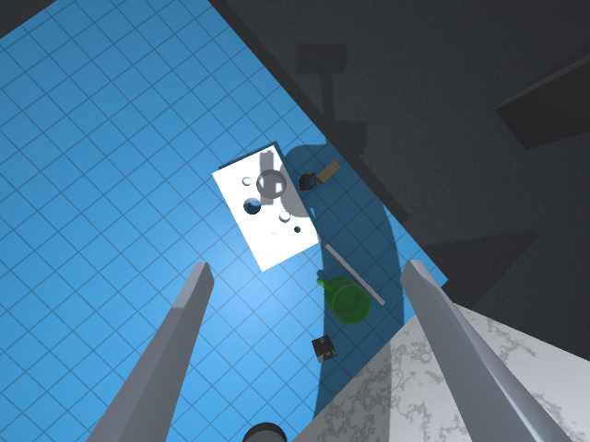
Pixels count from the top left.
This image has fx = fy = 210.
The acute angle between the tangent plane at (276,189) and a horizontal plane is 0°.
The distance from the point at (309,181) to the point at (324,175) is 0.05 m.
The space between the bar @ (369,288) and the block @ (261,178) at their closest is 0.02 m.
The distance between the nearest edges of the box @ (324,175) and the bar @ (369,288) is 0.12 m.
